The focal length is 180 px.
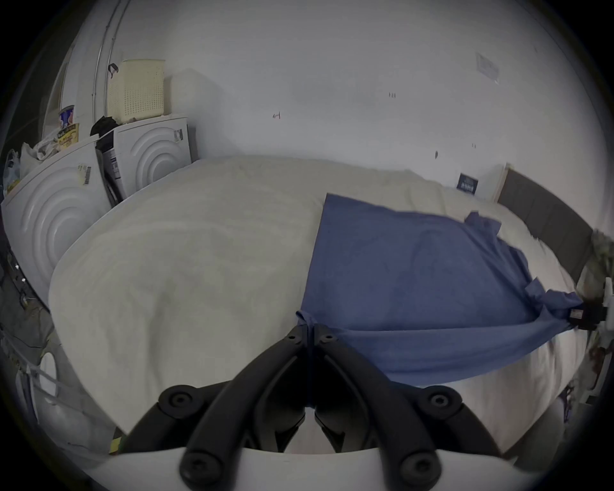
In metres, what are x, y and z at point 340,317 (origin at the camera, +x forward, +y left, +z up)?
(0.188, -0.036, -0.078)

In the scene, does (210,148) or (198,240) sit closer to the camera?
(198,240)

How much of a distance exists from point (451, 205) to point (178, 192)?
0.998 meters

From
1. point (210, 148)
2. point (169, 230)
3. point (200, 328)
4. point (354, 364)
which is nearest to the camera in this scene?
point (354, 364)

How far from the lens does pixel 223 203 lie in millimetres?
425

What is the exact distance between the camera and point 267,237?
12.81 inches

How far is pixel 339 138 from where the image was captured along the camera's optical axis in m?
0.916

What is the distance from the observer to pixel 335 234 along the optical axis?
0.998 feet

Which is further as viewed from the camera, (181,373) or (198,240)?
(198,240)

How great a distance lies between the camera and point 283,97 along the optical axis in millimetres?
814

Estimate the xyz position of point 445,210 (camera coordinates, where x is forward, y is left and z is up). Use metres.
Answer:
(0.508, -0.479, 0.125)

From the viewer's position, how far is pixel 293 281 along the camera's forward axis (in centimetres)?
25.0

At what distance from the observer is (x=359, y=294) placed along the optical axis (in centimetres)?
21.5

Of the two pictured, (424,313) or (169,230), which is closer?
(424,313)

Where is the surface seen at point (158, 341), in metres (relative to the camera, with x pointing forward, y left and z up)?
(0.152, 0.180, -0.116)

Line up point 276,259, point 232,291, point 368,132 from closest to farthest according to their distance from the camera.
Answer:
point 232,291, point 276,259, point 368,132

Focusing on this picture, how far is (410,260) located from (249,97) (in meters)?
1.202

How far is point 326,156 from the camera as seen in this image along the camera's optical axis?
992 millimetres

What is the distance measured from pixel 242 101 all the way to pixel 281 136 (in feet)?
1.178

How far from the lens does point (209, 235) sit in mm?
319

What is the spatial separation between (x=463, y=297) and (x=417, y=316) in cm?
10.2

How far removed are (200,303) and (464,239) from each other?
1.730ft

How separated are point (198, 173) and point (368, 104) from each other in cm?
93.4
